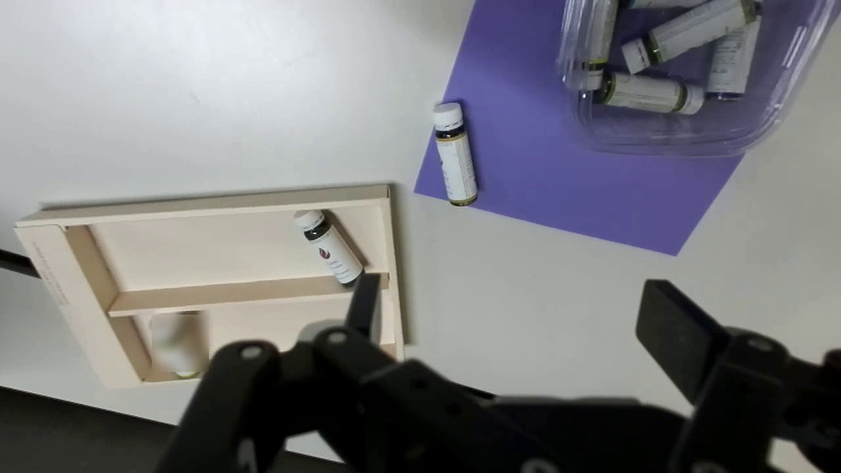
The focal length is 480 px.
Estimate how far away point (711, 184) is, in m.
0.419
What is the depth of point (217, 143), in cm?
36.9
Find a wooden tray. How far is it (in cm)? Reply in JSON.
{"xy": [204, 253], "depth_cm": 41.6}
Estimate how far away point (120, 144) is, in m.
0.364
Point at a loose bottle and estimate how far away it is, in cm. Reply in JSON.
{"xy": [455, 161], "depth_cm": 36.5}
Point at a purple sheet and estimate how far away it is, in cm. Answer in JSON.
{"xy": [590, 196], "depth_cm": 41.6}
